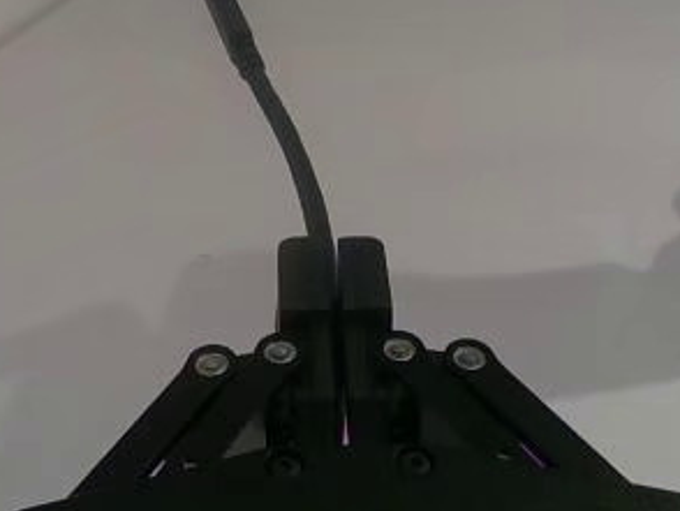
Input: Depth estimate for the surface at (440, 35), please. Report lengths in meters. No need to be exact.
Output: About 0.57 meters
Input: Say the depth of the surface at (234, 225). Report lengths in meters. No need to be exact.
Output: About 0.43 meters
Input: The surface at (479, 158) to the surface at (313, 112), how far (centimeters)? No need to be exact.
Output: About 11 centimeters
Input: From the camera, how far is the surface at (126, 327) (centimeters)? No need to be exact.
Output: About 38 centimeters
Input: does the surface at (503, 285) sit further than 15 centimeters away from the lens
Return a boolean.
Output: True
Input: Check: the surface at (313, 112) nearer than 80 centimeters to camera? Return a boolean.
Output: True
